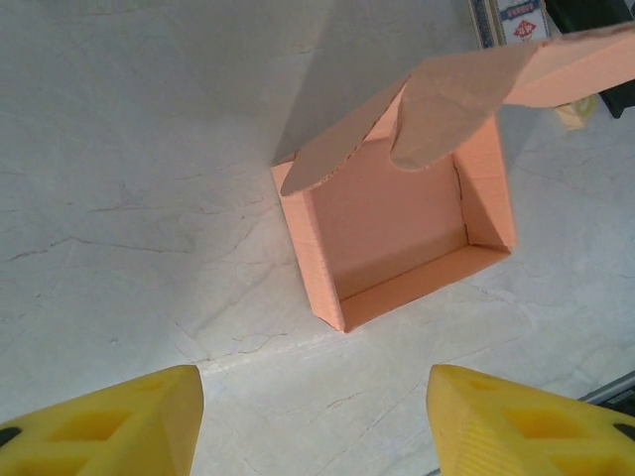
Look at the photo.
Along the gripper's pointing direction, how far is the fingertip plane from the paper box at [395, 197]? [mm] 199 mm
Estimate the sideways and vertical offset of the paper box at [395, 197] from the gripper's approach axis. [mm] 60 mm to the right, 25 mm down
